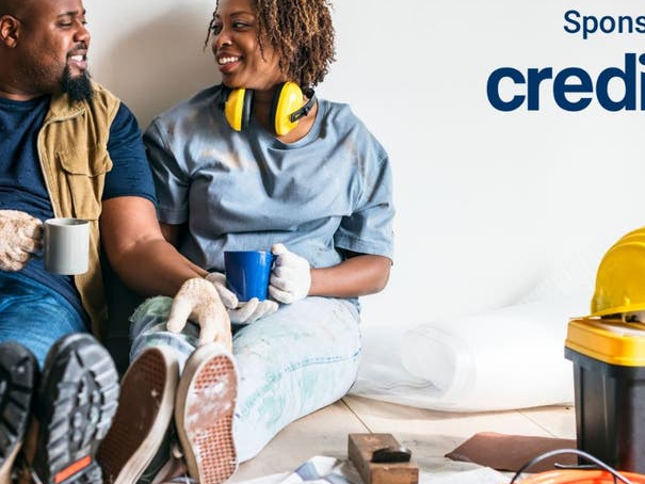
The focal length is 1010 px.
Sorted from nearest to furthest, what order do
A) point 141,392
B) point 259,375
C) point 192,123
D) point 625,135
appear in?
point 141,392 → point 259,375 → point 192,123 → point 625,135

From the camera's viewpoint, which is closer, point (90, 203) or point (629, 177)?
point (90, 203)

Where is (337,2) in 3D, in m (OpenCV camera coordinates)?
(0.04, -0.64, 2.73)

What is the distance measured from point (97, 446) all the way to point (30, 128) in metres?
1.10

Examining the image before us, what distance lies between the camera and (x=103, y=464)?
5.40 ft

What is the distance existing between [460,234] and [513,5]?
0.65m

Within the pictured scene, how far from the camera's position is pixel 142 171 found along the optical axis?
2.37 metres

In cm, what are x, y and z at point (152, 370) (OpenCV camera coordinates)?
(-27, 21, 161)

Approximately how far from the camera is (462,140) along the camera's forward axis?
2857 millimetres

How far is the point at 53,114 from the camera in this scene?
7.56 feet

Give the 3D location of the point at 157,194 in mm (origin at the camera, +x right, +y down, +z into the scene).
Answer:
(-409, -117, 2495)

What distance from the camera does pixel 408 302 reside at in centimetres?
286

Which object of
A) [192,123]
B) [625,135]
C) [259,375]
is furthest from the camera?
[625,135]

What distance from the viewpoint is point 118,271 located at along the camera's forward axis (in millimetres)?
2283

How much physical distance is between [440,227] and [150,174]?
88cm

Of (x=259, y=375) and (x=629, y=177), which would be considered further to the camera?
(x=629, y=177)

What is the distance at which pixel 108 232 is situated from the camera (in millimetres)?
2314

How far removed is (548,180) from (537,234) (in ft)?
0.51

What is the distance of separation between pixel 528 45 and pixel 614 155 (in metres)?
0.41

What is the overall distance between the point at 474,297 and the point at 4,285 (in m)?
1.35

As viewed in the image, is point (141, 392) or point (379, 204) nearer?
point (141, 392)

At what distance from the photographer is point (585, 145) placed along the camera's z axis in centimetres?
293

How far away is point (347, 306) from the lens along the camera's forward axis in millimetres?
2433
